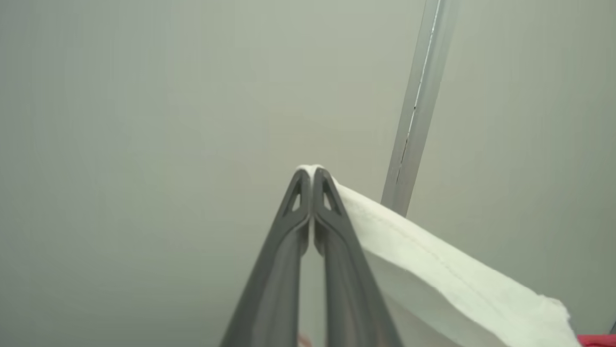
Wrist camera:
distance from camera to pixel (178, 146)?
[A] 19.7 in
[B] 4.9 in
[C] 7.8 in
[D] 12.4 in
[A] 19.7 in
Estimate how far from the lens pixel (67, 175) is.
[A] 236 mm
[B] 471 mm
[B] 471 mm
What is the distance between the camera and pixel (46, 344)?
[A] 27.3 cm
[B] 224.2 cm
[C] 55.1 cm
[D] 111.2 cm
[C] 55.1 cm
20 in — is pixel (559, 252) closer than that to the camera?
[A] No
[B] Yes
[A] No
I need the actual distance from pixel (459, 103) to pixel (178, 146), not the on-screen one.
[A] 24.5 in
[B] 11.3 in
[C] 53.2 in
[A] 24.5 in
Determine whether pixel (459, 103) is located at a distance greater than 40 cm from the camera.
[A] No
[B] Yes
[B] Yes
